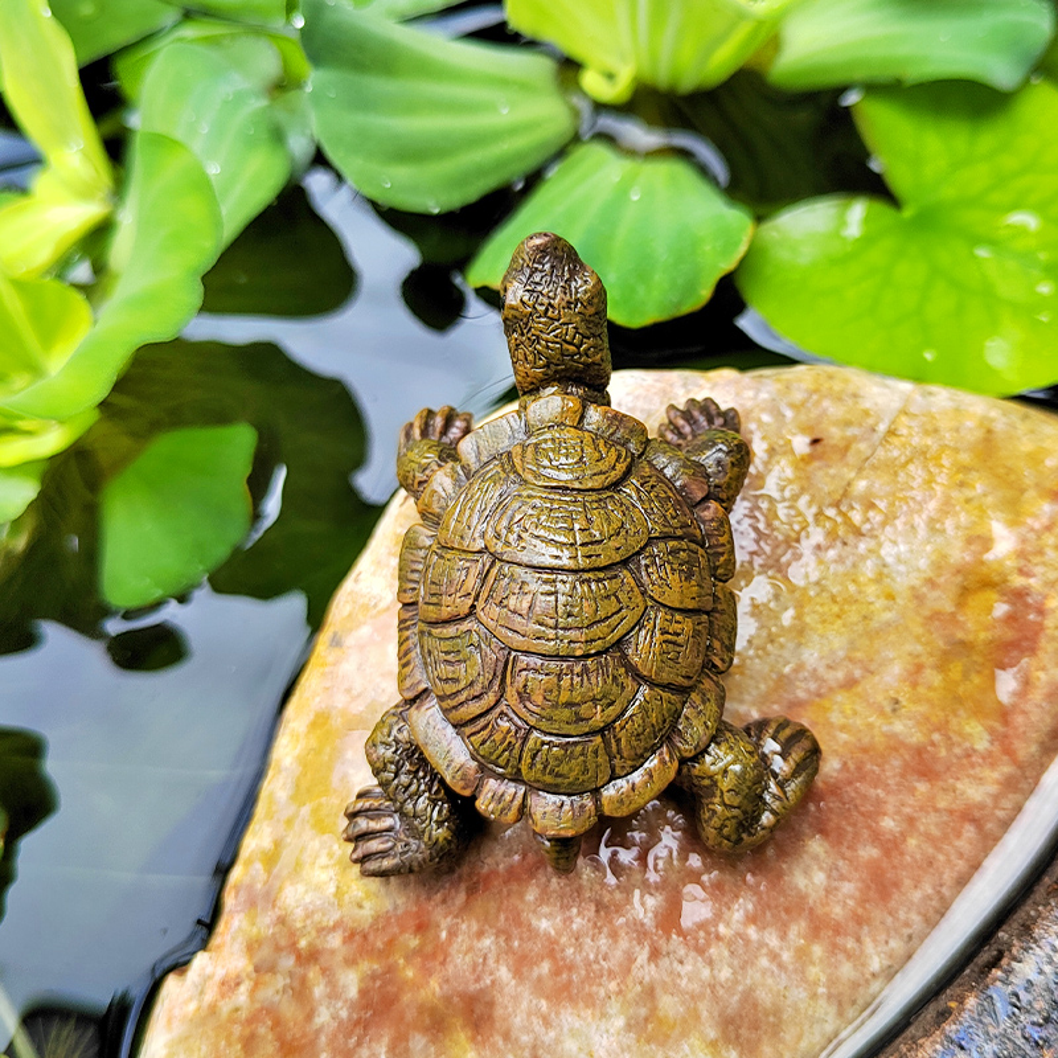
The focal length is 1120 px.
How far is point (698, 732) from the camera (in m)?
0.189
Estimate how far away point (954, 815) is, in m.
0.199
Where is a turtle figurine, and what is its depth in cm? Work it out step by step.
Position in the image: (566, 609)
Edge pixels: (561, 868), (571, 249)
Span in the image = sqrt((571 - 561)**2 + (868 - 249)**2) = 619 px
True span ~ 10.5 cm
Distance from the camera = focal length * true span / span in the image = 1120 * 10.5 / 619 = 19.0 cm
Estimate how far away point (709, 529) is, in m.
0.202
